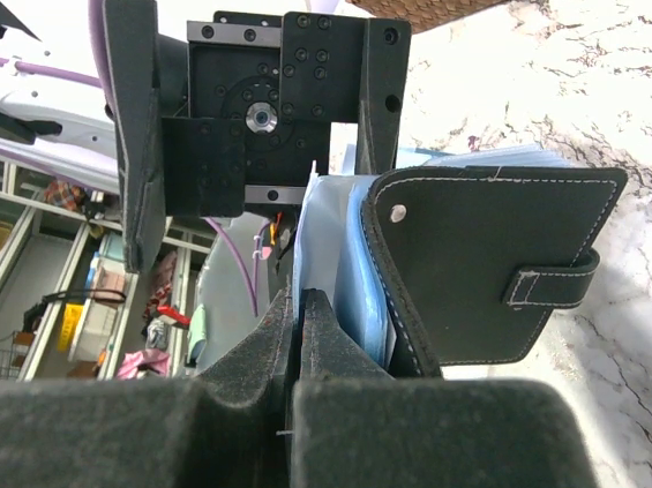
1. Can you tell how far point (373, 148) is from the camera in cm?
~18.9cm
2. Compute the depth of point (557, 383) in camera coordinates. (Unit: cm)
~22.5cm
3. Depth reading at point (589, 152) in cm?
~24.2cm
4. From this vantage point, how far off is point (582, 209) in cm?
~14.9cm
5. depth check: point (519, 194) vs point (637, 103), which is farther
point (637, 103)
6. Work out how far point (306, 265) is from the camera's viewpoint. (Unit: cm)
~14.2cm
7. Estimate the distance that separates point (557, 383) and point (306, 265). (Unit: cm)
~16.0cm
